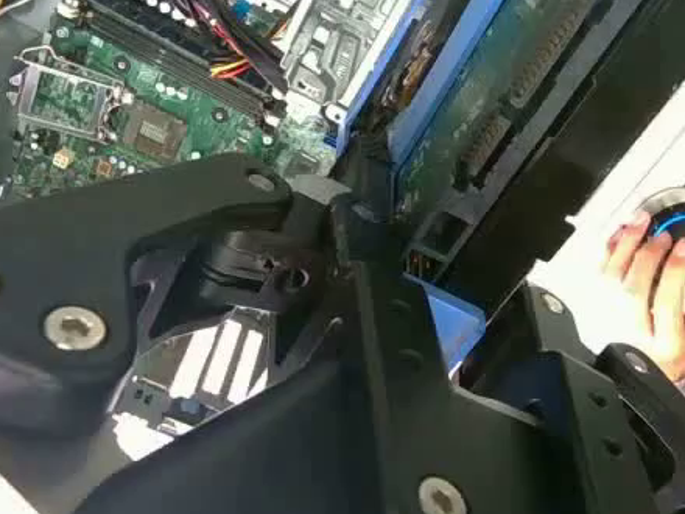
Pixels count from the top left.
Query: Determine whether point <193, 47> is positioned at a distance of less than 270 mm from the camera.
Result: nope
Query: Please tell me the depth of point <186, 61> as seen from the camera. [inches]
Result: 16.5 in.
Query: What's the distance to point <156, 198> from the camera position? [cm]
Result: Maybe 9.2 cm.
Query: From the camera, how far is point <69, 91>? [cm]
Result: Maybe 45.9 cm.
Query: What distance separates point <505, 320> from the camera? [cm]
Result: Maybe 11.9 cm.
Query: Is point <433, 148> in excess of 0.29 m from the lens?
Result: nope
